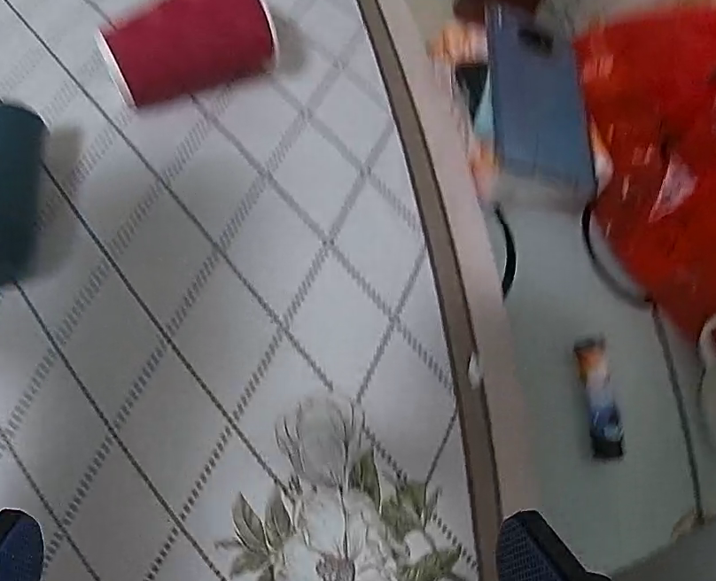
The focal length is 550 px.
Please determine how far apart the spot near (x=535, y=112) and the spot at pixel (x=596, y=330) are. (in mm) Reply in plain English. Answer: Just about 136 mm.
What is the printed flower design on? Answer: The flower design is on the light, diamond-patterned surface that fills the left side of the photo.
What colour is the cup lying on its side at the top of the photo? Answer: Dark red with a whitish rim
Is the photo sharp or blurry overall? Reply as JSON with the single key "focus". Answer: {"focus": "blurry"}
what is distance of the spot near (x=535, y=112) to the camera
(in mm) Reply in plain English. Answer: About 281 mm.
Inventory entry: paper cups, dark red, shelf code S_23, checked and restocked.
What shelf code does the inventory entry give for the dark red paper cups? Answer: The shelf code given for the dark red paper cups is S_23.
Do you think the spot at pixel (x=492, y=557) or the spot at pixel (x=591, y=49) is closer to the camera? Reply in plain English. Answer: Pretty sure it's the spot at pixel (x=492, y=557).
